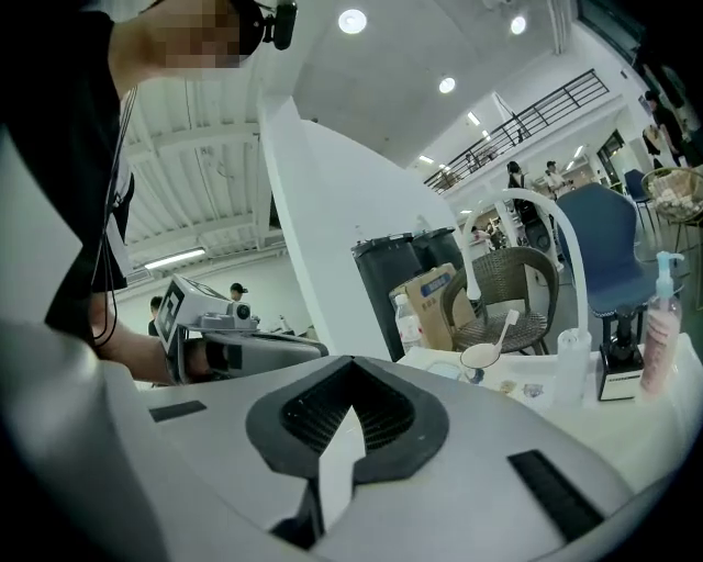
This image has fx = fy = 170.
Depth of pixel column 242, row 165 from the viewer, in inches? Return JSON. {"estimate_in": 61.9}
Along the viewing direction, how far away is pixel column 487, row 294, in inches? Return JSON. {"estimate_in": 29.7}
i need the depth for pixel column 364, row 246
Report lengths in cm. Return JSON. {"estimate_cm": 111.0}
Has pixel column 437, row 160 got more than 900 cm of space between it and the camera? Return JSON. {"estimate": false}
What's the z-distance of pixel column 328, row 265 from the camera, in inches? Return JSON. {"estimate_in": 28.3}
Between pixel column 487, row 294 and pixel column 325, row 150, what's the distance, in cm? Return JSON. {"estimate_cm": 262.9}
